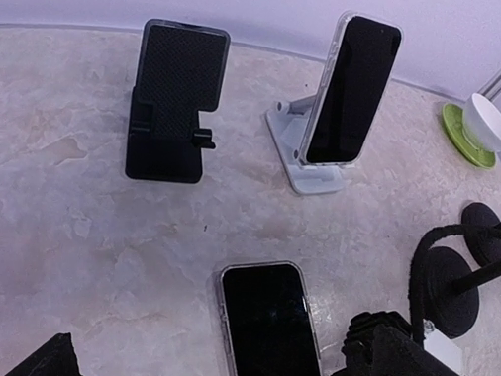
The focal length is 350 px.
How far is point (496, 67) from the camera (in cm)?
58.1
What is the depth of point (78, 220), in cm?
26.8
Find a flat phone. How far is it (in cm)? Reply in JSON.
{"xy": [271, 338], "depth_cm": 25.4}
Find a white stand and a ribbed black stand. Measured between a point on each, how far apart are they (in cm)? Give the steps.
White stand: pixel (309, 172), depth ≈ 35.8 cm
Ribbed black stand: pixel (174, 101), depth ≈ 27.0 cm
Offset in the image plane ≈ 14.0 cm
Depth offset = 35.8 - 27.0 = 8.8 cm
Total distance = √(offset in the image plane² + depth offset²) = √(14.0² + 8.8²) = 16.5 cm
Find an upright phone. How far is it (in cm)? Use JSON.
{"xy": [353, 87], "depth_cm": 28.9}
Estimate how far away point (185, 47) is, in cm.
25.4
